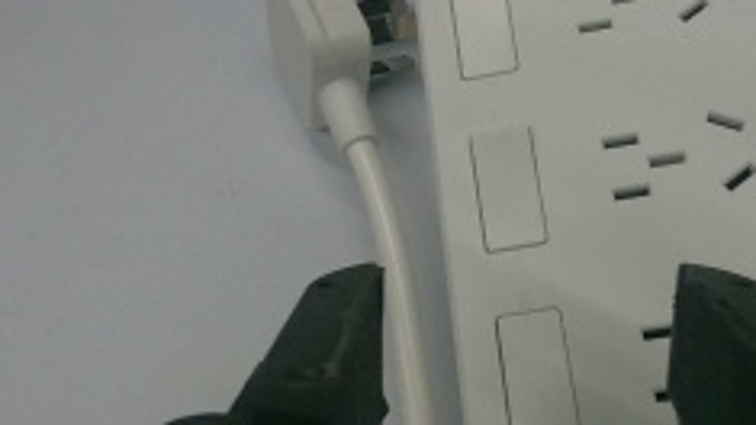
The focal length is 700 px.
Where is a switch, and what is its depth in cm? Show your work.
Location: (538, 394)
Edges: (507, 389), (570, 379)
Size in the image = √((570 − 507)² + (389 − 379)²) = 64 px
True size ≈ 1.3 cm
Depth = focal length × true size ÷ size in the image = 700 × 1.3 ÷ 64 = 14.2 cm
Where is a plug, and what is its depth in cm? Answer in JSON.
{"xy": [326, 27], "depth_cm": 16.7}
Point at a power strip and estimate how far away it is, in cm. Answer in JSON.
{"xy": [628, 152], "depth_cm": 15.5}
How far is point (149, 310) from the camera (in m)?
0.188
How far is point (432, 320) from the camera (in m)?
0.175
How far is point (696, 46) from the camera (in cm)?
16.0
